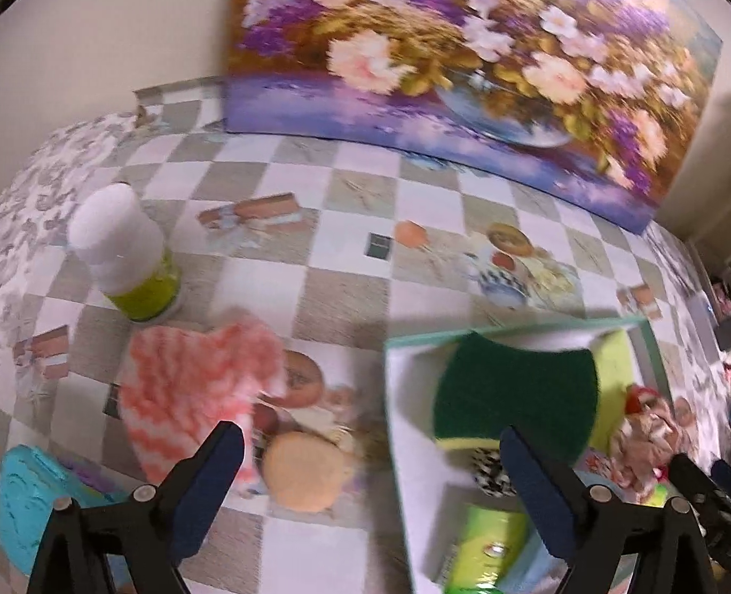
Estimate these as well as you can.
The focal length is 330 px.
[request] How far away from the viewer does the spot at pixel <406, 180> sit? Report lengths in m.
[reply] 0.32m.
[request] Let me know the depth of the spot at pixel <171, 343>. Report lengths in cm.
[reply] 16cm.
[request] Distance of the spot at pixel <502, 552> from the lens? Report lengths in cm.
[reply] 14cm.
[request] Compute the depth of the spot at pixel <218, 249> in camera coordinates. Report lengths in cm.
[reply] 25cm.
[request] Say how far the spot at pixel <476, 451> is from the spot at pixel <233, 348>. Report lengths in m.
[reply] 0.16m.
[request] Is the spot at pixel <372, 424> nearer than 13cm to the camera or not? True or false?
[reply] False.
